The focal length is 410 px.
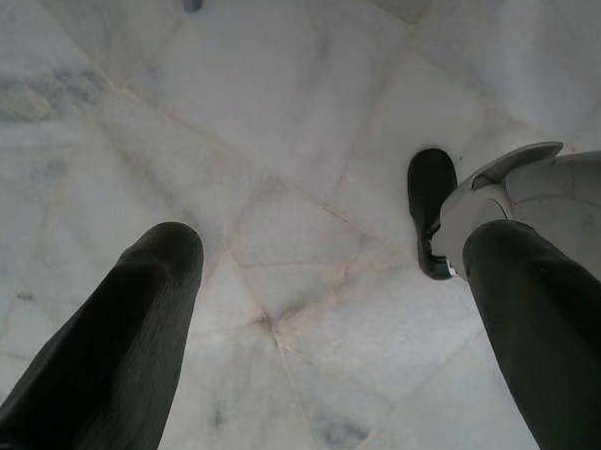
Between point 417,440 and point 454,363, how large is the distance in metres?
0.142

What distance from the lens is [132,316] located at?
2.61 inches

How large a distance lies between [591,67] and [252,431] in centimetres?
73.7

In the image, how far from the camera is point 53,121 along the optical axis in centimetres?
64.7

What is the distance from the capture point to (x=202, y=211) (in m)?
0.633

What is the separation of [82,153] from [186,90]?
20.1 cm

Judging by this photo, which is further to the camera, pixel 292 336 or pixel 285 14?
pixel 292 336

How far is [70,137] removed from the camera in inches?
25.47

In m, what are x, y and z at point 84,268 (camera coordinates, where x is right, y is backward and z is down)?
(-0.358, -0.681, 0.072)

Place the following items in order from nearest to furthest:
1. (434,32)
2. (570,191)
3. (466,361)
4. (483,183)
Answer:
(570,191) < (483,183) < (434,32) < (466,361)

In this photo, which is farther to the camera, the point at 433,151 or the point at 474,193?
the point at 433,151

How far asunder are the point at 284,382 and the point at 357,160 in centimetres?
36.9

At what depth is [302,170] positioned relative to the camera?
602 millimetres

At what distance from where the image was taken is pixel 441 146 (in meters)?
0.571

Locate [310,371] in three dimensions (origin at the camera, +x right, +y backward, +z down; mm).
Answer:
(15, -647, 232)

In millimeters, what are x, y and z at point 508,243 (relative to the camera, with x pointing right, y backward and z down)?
(45, -88, 4)

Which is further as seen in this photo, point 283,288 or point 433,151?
point 283,288

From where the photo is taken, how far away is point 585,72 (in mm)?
534

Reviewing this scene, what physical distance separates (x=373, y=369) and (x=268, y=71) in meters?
0.475

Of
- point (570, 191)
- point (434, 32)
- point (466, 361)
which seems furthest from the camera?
point (466, 361)

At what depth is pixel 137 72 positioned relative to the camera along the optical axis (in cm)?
61.3

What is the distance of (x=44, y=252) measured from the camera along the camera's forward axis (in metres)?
0.688

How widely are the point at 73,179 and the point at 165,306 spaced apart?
2.234ft
